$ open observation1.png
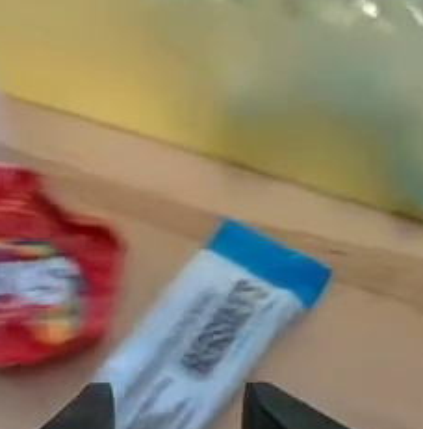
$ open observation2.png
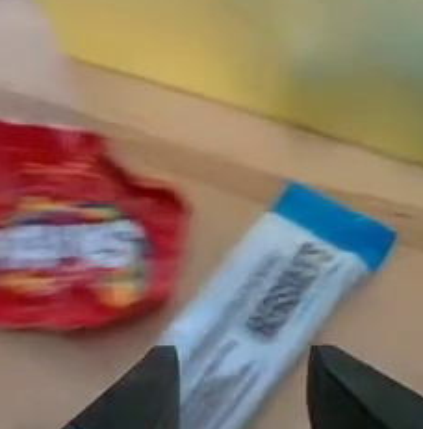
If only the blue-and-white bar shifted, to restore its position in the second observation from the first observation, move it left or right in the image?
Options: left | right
right
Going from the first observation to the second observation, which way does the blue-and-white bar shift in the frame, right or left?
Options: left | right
right
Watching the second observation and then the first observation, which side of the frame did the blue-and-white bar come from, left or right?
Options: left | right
right
